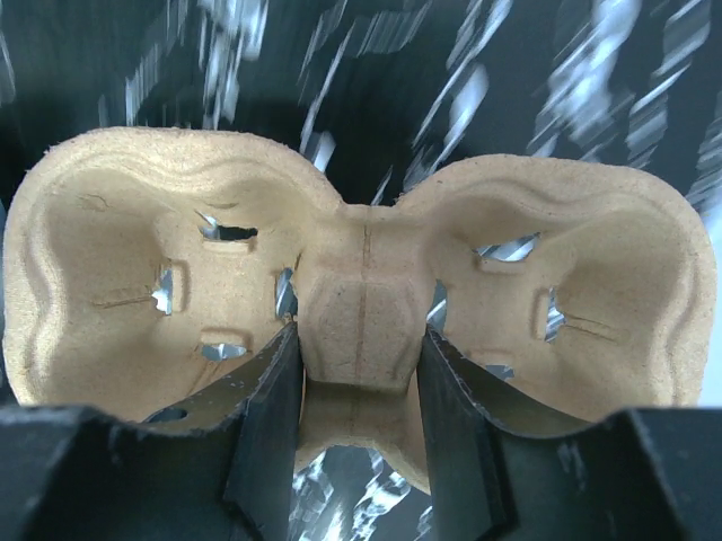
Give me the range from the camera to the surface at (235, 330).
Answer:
About 15.8 cm.
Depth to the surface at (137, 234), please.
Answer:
About 14.5 cm.
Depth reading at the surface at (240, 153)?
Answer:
About 11.7 cm.
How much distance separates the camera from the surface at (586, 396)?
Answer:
About 14.2 cm.
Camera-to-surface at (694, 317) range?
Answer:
About 12.3 cm.
